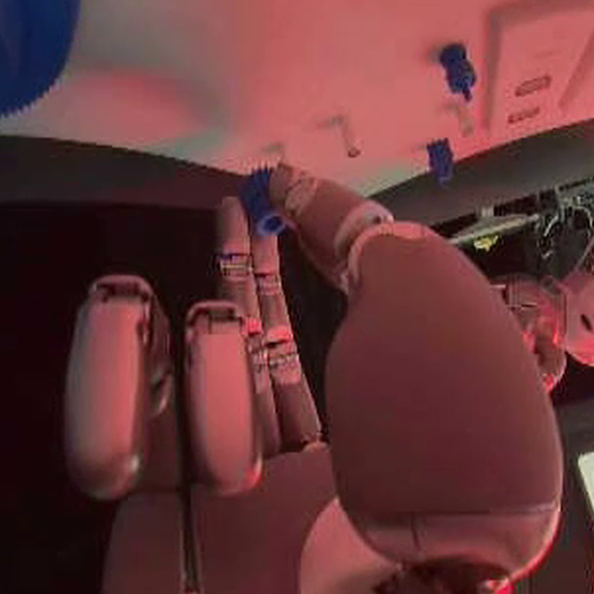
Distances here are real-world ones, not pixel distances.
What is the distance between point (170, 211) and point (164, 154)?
8.6 centimetres

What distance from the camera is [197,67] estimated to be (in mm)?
84

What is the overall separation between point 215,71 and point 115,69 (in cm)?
3.8

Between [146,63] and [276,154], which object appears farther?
[276,154]

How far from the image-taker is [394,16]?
73 mm

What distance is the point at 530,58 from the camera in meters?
0.075

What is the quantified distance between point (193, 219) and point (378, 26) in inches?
7.70

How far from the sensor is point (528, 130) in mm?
156

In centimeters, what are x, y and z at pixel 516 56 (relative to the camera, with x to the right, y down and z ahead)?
(10.0, -9.2, 7.6)

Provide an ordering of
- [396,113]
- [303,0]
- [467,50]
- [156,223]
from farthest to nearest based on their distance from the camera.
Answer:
[156,223], [396,113], [467,50], [303,0]

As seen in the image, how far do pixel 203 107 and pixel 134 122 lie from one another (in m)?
0.032

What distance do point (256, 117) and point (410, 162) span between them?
0.496 ft

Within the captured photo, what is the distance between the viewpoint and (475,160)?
219mm

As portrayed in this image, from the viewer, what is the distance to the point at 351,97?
0.120 metres

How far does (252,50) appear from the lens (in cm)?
8.3

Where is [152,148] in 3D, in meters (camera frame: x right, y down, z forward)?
(-0.077, -0.062, 0.122)

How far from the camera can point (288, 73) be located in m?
0.098

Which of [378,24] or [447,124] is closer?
[378,24]

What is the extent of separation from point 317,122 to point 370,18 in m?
0.065

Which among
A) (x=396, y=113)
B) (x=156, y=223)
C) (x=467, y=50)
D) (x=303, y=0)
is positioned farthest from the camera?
(x=156, y=223)

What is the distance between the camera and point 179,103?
99 mm

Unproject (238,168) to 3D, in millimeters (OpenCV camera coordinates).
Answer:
(-40, -68, 168)

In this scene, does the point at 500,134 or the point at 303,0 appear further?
the point at 500,134
